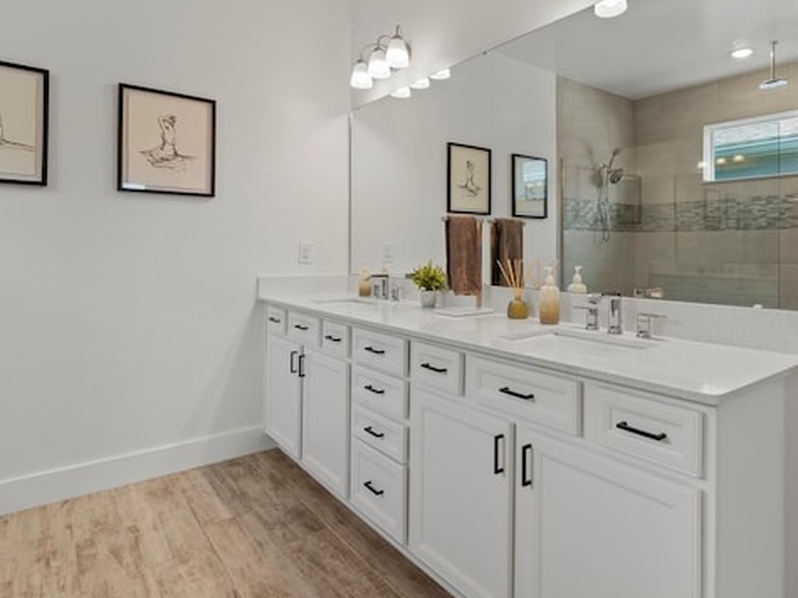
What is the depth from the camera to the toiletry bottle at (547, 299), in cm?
205.1
